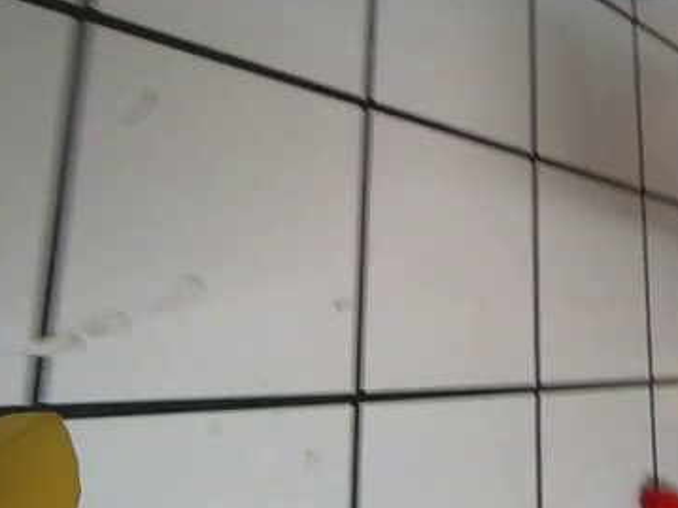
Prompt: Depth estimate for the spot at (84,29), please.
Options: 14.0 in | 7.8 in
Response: 7.8 in

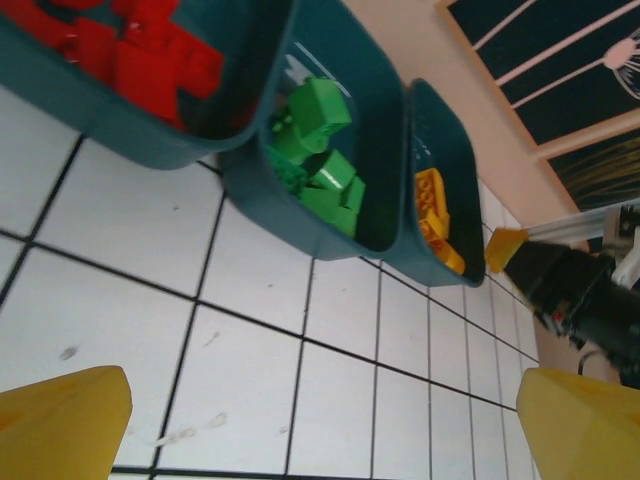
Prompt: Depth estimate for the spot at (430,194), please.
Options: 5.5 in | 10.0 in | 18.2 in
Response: 18.2 in

